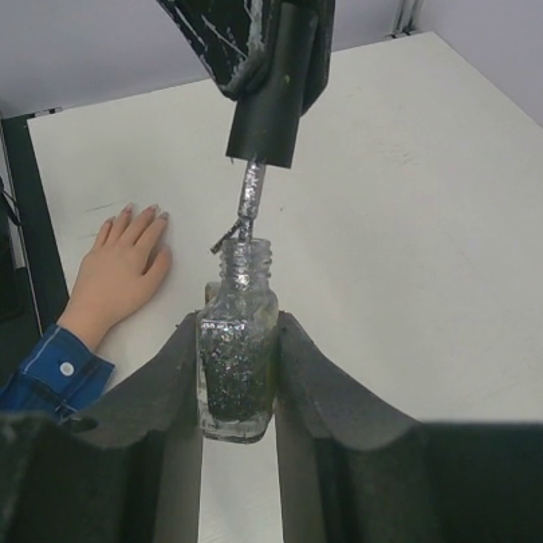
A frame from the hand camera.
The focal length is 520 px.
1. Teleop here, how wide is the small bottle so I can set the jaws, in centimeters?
Approximately 1.8 cm.
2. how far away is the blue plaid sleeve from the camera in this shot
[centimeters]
Around 45.3 cm.
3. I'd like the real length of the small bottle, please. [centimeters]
Approximately 4.5 cm.
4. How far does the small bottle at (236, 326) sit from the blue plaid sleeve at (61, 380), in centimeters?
38.4 cm
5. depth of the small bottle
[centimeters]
Depth: 11.5 cm.
